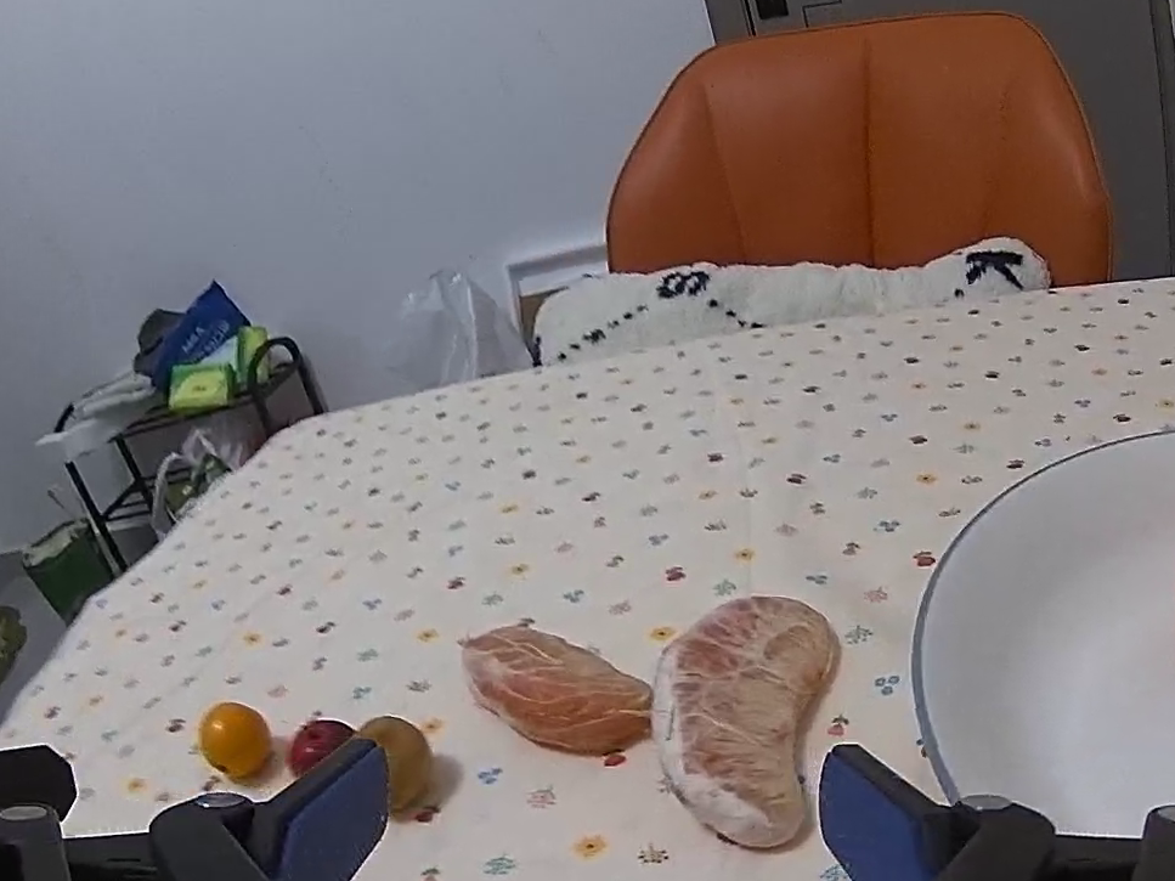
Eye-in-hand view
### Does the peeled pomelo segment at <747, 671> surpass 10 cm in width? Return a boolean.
false

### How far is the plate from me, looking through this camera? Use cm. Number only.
22

